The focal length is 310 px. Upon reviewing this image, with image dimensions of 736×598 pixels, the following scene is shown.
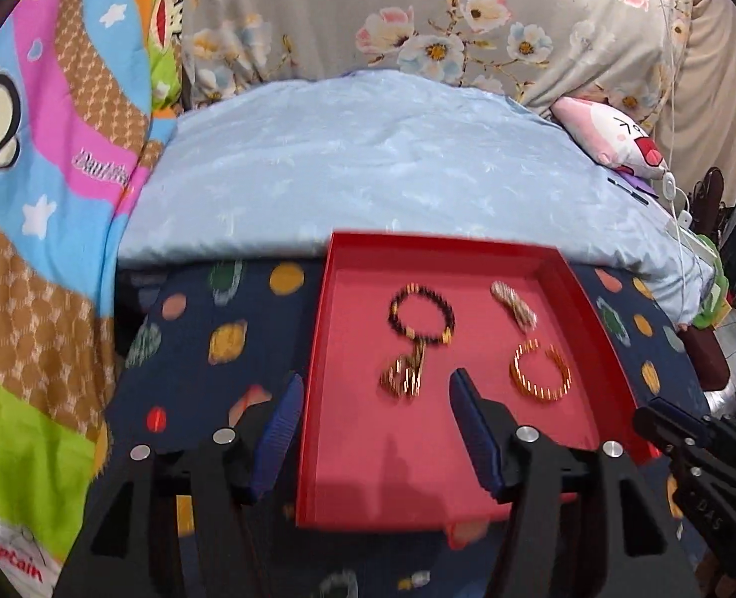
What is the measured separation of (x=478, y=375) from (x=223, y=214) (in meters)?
0.307

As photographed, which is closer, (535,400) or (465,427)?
(465,427)

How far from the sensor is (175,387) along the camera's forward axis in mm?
214

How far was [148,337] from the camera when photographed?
245 millimetres

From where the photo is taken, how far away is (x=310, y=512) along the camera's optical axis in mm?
160

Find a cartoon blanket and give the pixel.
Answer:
[49,218]

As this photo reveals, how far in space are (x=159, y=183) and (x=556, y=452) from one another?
20.06 inches

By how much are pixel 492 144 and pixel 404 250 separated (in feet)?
1.468

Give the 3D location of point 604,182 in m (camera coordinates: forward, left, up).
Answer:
(0.546, -0.574, 0.282)

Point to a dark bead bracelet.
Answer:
[421, 312]

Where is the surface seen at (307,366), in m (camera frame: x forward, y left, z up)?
(0.239, 0.048, -0.054)

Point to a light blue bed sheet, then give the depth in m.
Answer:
(374, 168), 0.404 m

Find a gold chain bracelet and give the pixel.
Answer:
(540, 373)

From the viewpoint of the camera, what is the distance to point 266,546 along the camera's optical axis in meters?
0.141

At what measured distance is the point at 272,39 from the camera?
0.664 meters

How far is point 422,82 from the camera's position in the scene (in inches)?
31.22

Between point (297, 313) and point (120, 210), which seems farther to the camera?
point (120, 210)

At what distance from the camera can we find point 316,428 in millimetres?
193

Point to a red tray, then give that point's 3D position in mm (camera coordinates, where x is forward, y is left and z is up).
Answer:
(353,449), at (193, 10, -103)

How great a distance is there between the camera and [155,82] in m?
0.487

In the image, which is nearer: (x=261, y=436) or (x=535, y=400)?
(x=261, y=436)

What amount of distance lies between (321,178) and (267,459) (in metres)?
0.363

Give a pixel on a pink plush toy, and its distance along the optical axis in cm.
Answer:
[614, 138], 59.7 cm
